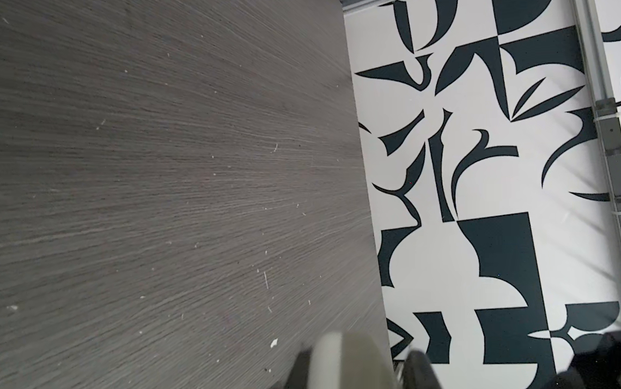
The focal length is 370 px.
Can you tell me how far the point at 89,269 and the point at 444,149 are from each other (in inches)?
25.08

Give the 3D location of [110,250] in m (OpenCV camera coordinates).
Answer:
(-0.117, 0.030, 0.240)

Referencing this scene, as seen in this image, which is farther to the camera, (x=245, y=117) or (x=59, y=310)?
(x=245, y=117)

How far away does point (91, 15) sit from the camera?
244mm

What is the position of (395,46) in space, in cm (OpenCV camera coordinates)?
(18.6, -29.7, 74.4)

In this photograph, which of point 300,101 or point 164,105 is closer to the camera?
point 164,105

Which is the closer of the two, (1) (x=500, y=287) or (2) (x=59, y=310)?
(2) (x=59, y=310)

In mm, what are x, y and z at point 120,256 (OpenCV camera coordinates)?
(-113, 34, 245)

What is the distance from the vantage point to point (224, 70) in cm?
35.6

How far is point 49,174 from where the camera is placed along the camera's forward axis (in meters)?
0.215

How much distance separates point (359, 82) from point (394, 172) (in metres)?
0.202

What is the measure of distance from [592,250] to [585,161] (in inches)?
5.87

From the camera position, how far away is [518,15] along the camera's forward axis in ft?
2.088

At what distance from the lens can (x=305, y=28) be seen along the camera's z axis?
54.1cm

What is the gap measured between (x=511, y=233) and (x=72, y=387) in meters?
0.677

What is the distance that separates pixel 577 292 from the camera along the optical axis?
0.618 metres

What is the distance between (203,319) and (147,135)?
0.135 m

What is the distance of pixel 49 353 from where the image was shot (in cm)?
20.8

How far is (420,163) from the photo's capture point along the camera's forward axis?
2.401ft

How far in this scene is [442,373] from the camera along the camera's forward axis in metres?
0.735

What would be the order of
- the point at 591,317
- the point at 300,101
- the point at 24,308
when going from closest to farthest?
the point at 24,308 → the point at 300,101 → the point at 591,317

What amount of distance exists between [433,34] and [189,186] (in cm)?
61.6

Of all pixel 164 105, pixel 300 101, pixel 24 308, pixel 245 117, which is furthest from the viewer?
pixel 300 101
